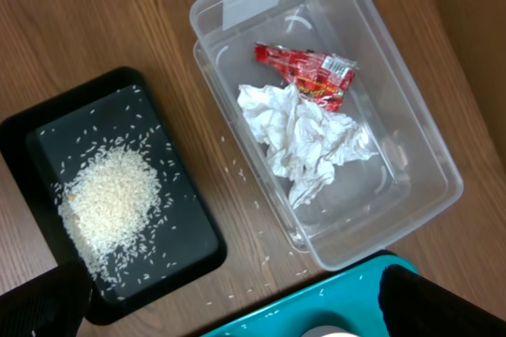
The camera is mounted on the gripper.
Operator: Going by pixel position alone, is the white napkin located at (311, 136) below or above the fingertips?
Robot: above
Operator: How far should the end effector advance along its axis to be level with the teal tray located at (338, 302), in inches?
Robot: 8.8 inches
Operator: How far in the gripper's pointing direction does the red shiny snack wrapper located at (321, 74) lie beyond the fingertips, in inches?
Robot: 13.2 inches
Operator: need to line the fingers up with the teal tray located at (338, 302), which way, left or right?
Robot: right
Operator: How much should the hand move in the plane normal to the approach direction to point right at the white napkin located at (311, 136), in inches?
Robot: right: 3.7 inches, then down: 2.3 inches
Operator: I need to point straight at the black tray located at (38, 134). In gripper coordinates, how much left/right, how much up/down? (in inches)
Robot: left: 10.0 inches, then down: 2.3 inches
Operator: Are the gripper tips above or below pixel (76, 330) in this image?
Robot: above
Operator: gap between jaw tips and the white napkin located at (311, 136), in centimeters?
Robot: 30.9 centimeters
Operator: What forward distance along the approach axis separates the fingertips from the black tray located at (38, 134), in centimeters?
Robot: 29.8 centimeters
